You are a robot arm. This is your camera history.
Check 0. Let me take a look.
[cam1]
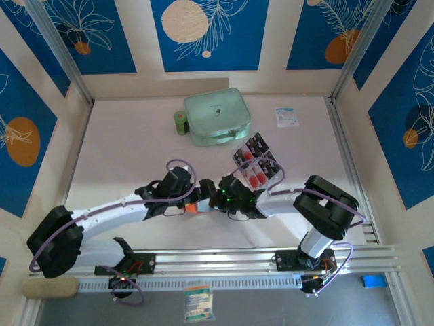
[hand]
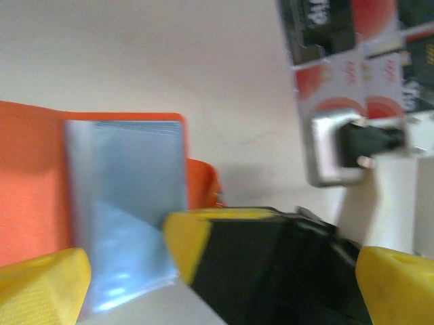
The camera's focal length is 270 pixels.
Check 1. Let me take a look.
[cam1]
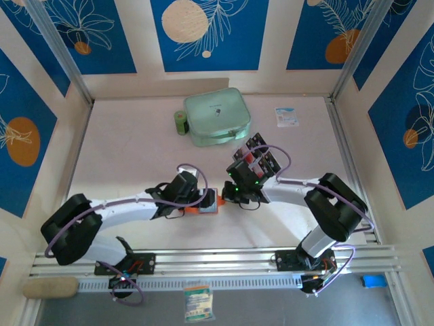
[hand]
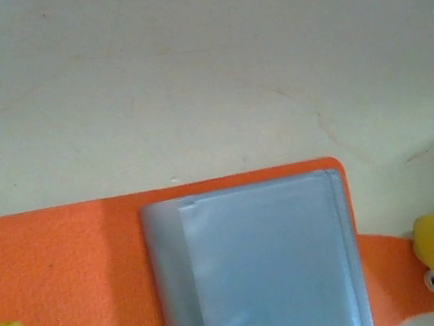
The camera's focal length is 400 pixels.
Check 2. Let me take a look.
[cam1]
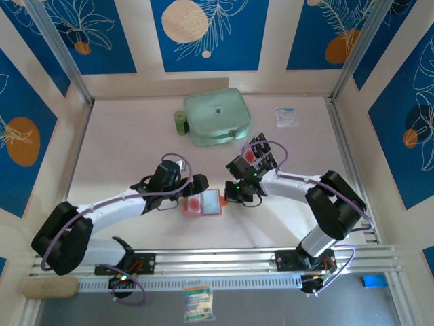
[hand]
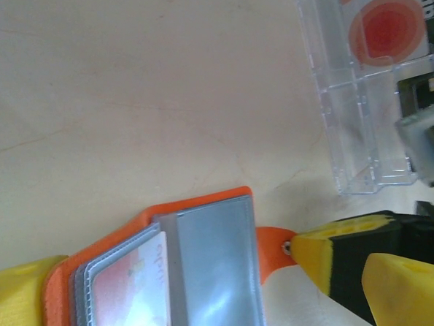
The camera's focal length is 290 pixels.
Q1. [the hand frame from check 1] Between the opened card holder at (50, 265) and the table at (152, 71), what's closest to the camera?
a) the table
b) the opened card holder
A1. b

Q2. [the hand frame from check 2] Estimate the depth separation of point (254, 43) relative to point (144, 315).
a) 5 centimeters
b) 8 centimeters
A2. b

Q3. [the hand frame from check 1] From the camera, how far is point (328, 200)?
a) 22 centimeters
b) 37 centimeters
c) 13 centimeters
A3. c

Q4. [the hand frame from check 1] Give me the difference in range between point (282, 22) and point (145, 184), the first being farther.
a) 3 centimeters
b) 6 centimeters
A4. a

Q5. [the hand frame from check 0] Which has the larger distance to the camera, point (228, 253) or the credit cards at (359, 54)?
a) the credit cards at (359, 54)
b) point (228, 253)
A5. a

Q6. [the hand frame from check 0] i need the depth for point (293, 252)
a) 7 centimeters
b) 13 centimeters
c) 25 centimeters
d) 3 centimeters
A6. b

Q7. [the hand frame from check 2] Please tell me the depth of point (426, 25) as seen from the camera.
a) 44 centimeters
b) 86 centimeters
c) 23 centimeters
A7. c

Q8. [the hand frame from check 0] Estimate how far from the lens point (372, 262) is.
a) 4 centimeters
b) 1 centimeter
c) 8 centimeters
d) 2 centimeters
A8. c

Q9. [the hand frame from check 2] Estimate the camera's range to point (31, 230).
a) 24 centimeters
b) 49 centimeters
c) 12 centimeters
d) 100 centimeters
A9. c

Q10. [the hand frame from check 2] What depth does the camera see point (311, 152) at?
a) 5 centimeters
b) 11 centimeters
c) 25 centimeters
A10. c

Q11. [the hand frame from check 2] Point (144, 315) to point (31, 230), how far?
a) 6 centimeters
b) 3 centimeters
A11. a

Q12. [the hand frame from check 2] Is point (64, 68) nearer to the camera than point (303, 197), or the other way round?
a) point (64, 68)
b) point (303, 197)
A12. a

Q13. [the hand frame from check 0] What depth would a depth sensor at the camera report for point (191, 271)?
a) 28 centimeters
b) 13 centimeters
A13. b

